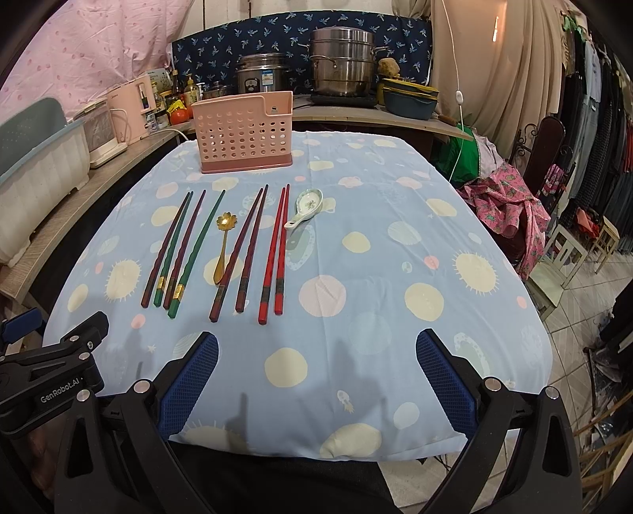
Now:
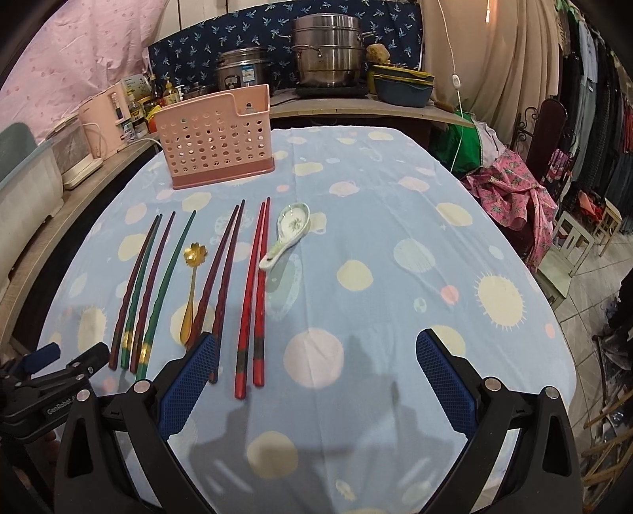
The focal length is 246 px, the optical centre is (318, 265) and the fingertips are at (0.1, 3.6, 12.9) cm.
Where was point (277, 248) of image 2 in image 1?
[296, 218]
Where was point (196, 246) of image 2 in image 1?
[228, 215]
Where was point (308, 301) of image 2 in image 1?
[319, 257]
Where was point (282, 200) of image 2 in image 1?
[299, 187]
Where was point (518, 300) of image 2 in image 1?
[492, 274]
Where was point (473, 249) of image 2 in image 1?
[455, 233]
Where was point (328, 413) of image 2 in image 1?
[333, 336]
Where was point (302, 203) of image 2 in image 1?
[317, 189]
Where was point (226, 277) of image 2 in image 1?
[253, 238]
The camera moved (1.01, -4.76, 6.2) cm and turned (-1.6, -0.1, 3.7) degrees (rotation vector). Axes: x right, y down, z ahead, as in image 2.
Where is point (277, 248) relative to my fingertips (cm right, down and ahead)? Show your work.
Same point in image 1: (296, 218)
Lens distortion: small
Without the rotation = (296, 218) rotated by (1.6, 0.1, -3.7) degrees = (293, 212)
Disparity in y = 212 - 248 = -36 px
Pixels from centre = 212 - 265 = -53 px
Depth = (focal length * move down - pixels from centre * move ahead) / disparity = (246 * (-4.76) - (-53) * 6.2) / (-36) = (-1170.96 - (-328.6)) / (-36) = -842.36 / (-36) = 23.4 cm
Right of the camera = (x - centre x) * depth / focal length = (277 - 318) * 23.4 / 246 = -3.9 cm
Down from the camera = (y - centre y) * depth / focal length = (248 - 265) * 23.4 / 246 = -1.6 cm
Offset = (right, down, depth) - fingertips = (-3.9, -1.6, 23.4) - (0.1, 3.6, 12.9) = (-4.0, -5.2, 10.5) cm
Between the fingers? no
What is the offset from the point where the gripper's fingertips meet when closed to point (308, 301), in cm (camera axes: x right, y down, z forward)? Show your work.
Same point in image 1: (319, 257)
Lens distortion: small
Without the rotation = (319, 257) rotated by (1.6, 0.1, -3.7) degrees = (319, 250)
Disparity in y = 250 - 301 = -51 px
Pixels from centre = 250 - 265 = -15 px
Depth = (focal length * move down - pixels from centre * move ahead) / disparity = (246 * (-4.76) - (-15) * 6.2) / (-51) = (-1170.96 - (-93)) / (-51) = -1077.96 / (-51) = 21.1 cm
Right of the camera = (x - centre x) * depth / focal length = (308 - 318) * 21.1 / 246 = -0.9 cm
Down from the camera = (y - centre y) * depth / focal length = (301 - 265) * 21.1 / 246 = 3.1 cm
Offset = (right, down, depth) - fingertips = (-0.9, 3.1, 21.1) - (0.1, 3.6, 12.9) = (-1.0, -0.5, 8.2) cm
Between the fingers? no
